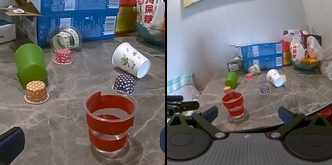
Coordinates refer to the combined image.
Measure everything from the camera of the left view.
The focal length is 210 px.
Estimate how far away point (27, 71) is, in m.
0.414
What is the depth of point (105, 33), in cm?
75.2
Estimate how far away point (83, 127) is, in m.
0.339
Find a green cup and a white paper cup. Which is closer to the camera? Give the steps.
Green cup: at (30, 63), depth ≈ 41.3 cm
White paper cup: at (131, 60), depth ≈ 49.0 cm
Depths: 41.3 < 49.0
Answer: green cup
